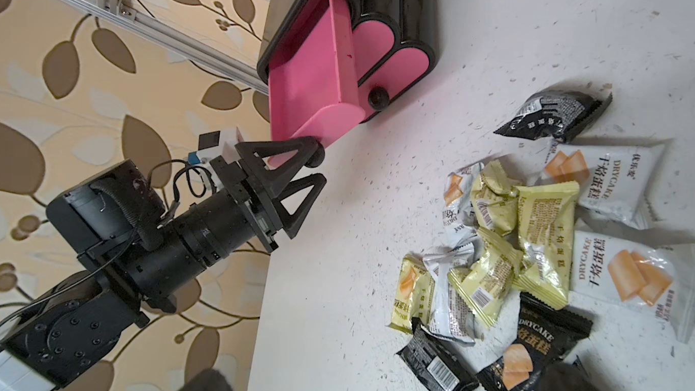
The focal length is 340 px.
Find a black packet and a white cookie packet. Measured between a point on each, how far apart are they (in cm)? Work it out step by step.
Black packet: pixel (433, 363), depth ~ 31.3 cm
White cookie packet: pixel (612, 170), depth ~ 24.4 cm
Difference in the image plane ~ 19.8 cm
Depth difference = 31.3 - 24.4 = 6.9 cm
Distance = sqrt(difference in the image plane**2 + depth difference**2) = sqrt(19.8**2 + 6.9**2) = 21.0 cm
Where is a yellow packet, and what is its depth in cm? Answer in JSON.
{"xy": [548, 202], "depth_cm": 26.1}
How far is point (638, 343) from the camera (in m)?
0.219
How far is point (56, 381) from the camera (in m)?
0.272
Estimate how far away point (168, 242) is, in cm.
31.3
